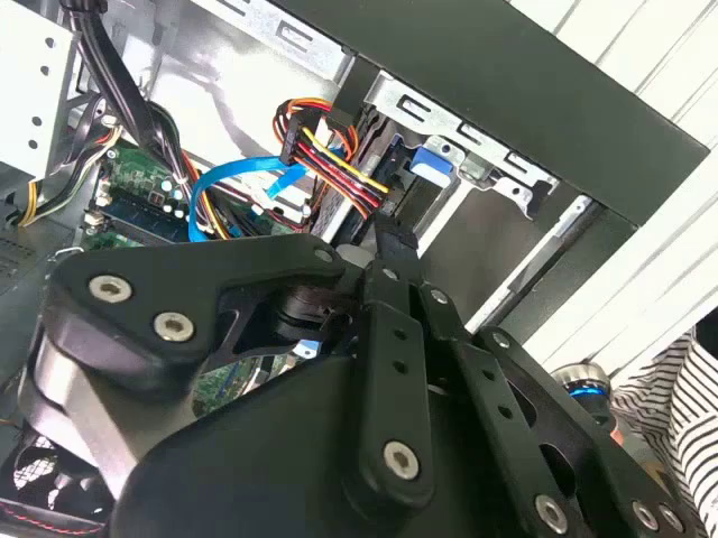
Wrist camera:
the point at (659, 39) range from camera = 27.5cm
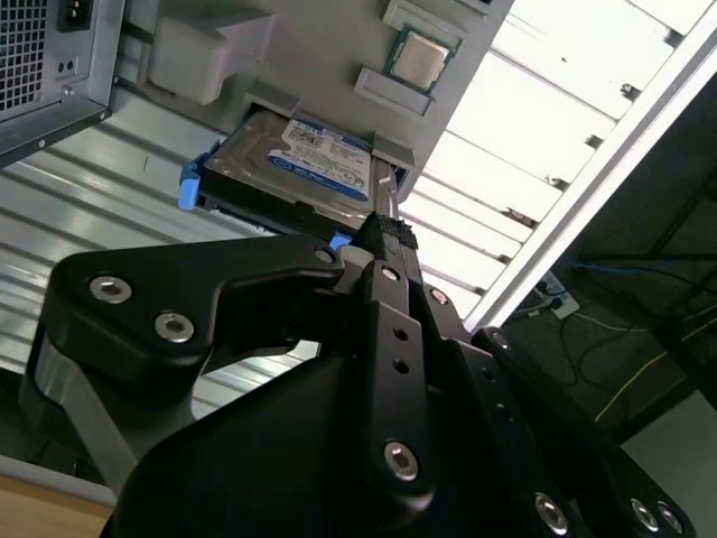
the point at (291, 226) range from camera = 21.9cm
